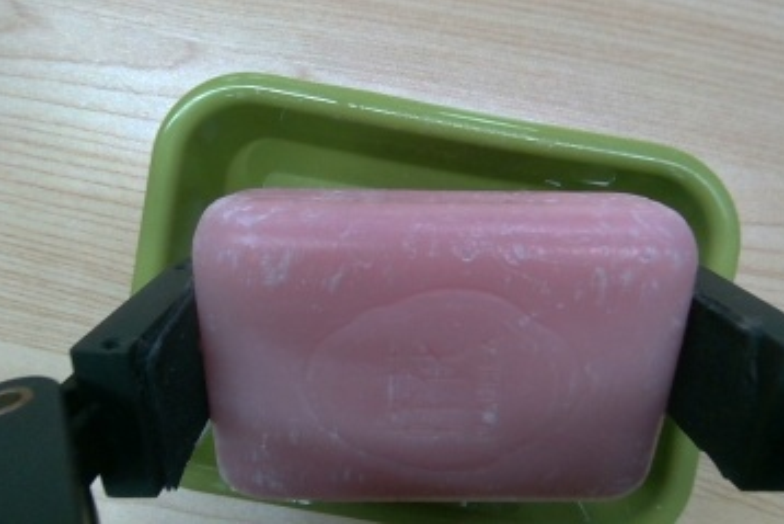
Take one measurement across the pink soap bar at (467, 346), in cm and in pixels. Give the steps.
Real span ≈ 7.5 cm
Edge pixels: (205, 343), (678, 349)
Apparent span = √((678 − 205)² + (349 − 343)²) = 473 px
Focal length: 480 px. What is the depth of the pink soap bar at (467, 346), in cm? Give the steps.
Distance = focal length × real span / apparent span = 480 × 7.5 / 473 = 7.6 cm
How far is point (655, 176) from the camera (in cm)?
10.1
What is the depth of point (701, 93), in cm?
13.5
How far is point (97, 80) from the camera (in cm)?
13.7
